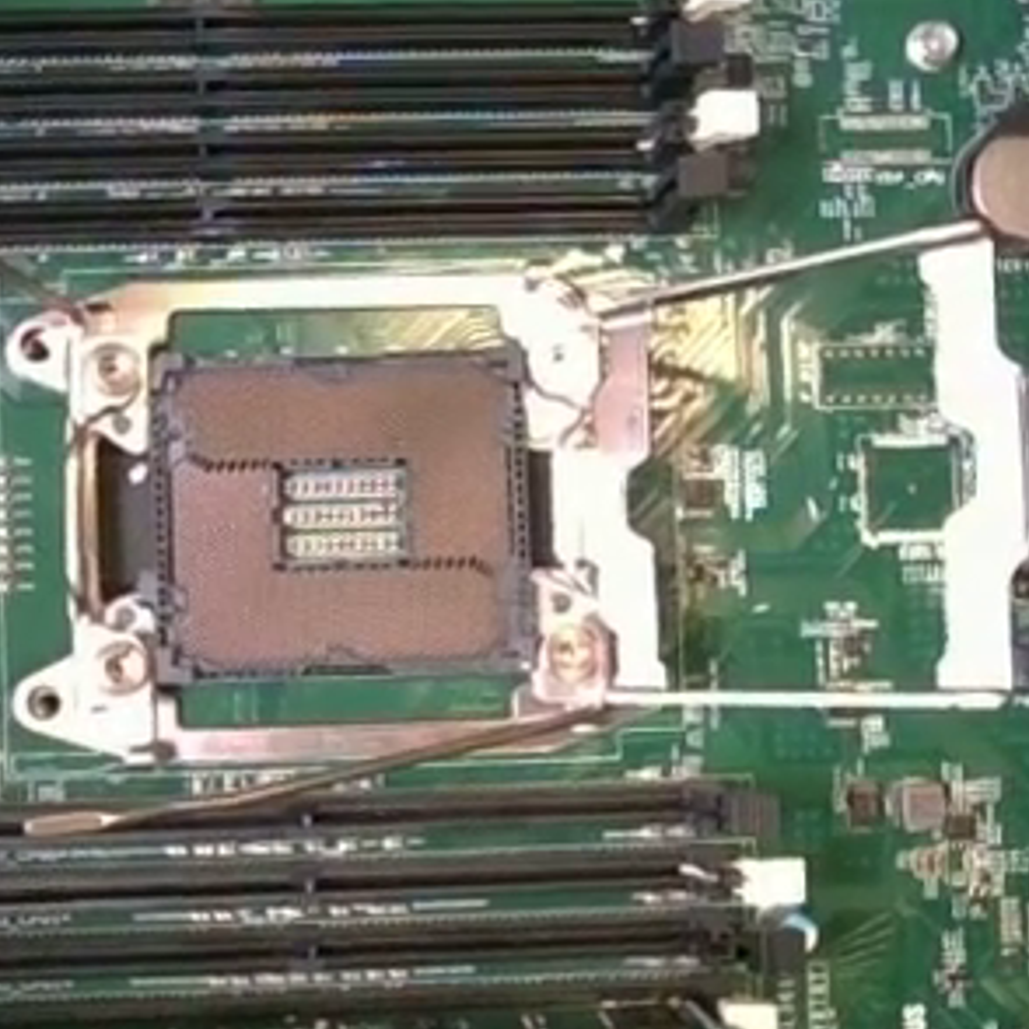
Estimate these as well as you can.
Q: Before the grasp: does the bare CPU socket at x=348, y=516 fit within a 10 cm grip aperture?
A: Yes.
